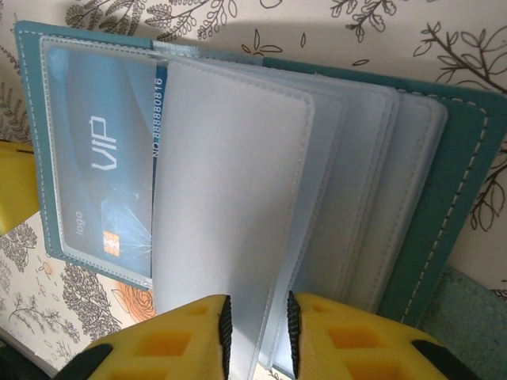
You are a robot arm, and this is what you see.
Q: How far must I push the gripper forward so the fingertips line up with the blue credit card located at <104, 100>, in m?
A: The approach-axis offset between the TCP and the blue credit card located at <104, 100> is 0.042 m.
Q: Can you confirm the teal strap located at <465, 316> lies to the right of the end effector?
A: yes
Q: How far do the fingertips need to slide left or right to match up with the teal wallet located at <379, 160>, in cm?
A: The side offset from the fingertips to the teal wallet located at <379, 160> works out to 2.8 cm right.
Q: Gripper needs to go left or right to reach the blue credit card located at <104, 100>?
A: Relative to the end effector, the blue credit card located at <104, 100> falls on the left.
